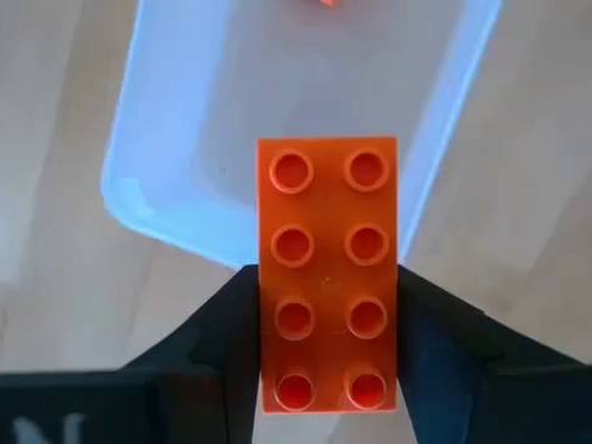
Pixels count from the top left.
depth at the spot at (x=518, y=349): 6 centimeters.
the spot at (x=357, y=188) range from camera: 9 centimeters.
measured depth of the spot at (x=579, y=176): 19 centimeters.
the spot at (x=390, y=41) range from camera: 20 centimeters.
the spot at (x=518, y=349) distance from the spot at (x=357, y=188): 4 centimeters.
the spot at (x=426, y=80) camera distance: 20 centimeters.
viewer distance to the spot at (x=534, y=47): 18 centimeters.
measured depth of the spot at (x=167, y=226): 18 centimeters.
